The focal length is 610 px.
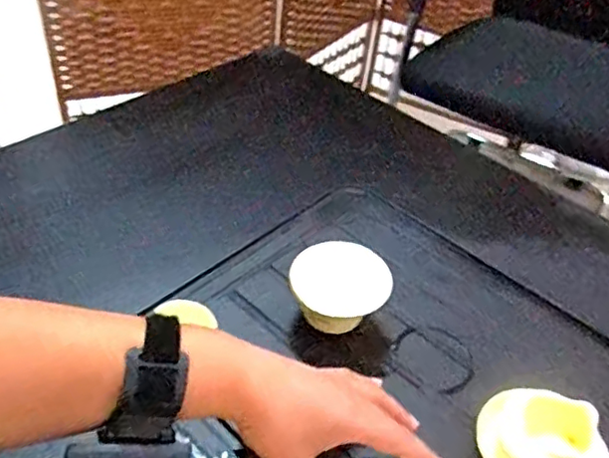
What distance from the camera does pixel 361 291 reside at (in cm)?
53.4

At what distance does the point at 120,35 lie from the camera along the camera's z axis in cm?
123.5

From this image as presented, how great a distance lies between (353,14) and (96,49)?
27.17 inches

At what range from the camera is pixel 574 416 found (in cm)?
46.9

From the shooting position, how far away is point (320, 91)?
2.594 feet

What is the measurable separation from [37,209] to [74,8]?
63.3cm

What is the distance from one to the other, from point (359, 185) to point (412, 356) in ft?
0.767

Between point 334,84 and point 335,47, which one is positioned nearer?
point 334,84

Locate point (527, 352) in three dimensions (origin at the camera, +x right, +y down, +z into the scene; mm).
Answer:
(210, 116, 569)

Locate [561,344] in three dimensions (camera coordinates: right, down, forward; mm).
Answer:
(246, 111, 579)

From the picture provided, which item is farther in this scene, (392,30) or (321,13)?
(392,30)

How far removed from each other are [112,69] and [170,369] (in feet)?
3.542

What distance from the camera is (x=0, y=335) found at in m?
0.328

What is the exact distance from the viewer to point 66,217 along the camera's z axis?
2.255 feet

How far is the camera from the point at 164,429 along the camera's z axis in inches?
13.94

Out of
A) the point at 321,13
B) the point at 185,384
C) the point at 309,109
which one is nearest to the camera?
the point at 185,384

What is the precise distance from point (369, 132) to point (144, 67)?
2.364 feet

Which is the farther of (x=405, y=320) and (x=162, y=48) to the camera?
(x=162, y=48)

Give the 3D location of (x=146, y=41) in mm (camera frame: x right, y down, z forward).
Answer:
(-328, -390, 1261)

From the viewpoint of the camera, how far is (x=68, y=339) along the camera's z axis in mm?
337

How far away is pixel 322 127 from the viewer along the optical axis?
770 mm

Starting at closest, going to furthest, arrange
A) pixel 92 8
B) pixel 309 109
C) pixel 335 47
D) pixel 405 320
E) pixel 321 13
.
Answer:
1. pixel 405 320
2. pixel 309 109
3. pixel 92 8
4. pixel 321 13
5. pixel 335 47

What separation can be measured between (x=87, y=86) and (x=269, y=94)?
2.262 feet
